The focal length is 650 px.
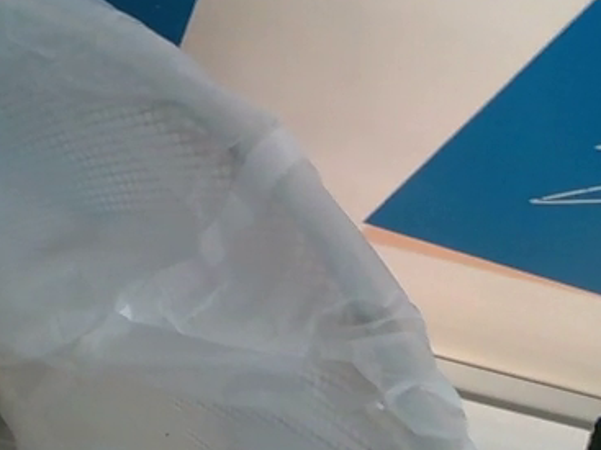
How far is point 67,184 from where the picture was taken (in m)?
0.18

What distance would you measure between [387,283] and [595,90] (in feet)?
0.53

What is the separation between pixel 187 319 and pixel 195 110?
62 millimetres

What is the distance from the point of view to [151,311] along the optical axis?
0.19m

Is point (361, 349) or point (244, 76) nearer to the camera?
point (361, 349)

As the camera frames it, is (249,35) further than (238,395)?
Yes

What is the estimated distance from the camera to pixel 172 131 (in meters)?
0.15

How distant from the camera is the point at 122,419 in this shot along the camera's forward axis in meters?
0.21

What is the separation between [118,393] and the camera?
20.8cm

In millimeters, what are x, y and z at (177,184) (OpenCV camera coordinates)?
(-32, -11, 163)

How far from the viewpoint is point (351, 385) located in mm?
146

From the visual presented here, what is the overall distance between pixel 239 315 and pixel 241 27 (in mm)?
123

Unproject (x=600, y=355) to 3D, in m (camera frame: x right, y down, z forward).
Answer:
(0.214, 0.094, 0.477)

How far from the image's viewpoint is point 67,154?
17.0 cm

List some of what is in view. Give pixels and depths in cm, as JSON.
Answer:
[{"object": "white bag liner", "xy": [140, 310], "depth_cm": 19.1}]

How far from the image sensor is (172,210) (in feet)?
0.55

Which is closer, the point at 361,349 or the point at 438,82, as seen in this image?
the point at 361,349

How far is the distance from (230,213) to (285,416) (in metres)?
0.05
